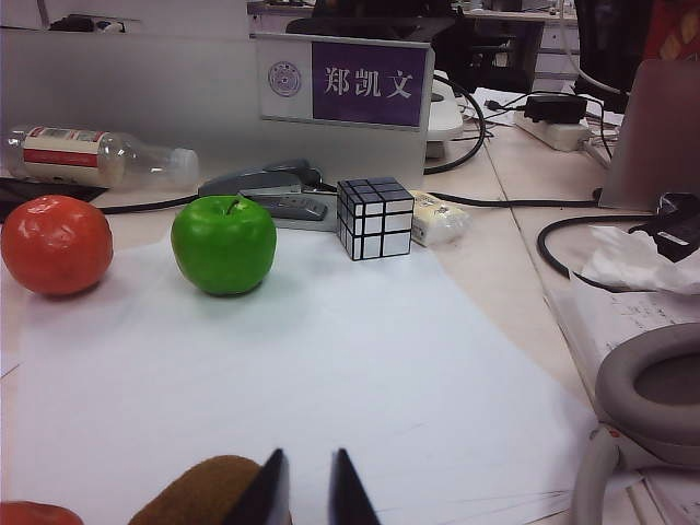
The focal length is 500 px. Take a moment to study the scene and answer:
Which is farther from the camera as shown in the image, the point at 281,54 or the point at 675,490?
the point at 281,54

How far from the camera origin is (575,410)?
1.013 ft

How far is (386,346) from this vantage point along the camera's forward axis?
355mm

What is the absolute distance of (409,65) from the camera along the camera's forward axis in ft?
1.705

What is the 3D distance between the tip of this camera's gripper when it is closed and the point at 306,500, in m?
0.176

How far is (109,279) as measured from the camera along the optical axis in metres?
0.421

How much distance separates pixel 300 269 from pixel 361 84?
8.81 inches

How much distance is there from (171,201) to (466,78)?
2963 millimetres

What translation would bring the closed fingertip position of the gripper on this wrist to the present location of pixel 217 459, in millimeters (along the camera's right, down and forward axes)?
(-53, 51, 125)

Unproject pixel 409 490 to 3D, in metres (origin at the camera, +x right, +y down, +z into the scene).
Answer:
(0.027, 0.118, 0.257)

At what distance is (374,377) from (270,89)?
362mm

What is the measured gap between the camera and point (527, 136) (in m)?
0.841

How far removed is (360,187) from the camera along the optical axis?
0.462 meters

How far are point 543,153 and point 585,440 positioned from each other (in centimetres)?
56.1

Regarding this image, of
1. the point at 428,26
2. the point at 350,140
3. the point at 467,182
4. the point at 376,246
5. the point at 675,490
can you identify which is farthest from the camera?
the point at 428,26

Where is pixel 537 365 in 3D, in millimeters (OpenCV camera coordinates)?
(125, 72, 343)

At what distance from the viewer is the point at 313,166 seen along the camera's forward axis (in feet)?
1.944

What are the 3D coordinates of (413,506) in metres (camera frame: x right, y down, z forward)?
(0.029, 0.123, 0.249)

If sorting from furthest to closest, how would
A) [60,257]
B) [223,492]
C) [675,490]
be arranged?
[60,257] → [675,490] → [223,492]

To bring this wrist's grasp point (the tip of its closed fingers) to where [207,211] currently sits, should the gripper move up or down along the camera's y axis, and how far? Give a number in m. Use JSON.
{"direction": "up", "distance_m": 0.075}

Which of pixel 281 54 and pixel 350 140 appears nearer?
pixel 281 54

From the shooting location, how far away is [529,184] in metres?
0.646

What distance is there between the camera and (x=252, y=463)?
220 millimetres

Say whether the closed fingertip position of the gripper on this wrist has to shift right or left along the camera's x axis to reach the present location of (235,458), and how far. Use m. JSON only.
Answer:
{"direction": "left", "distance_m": 0.045}

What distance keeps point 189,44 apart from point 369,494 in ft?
1.605

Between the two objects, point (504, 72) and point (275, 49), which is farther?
point (504, 72)

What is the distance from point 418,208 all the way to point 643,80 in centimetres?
26.9
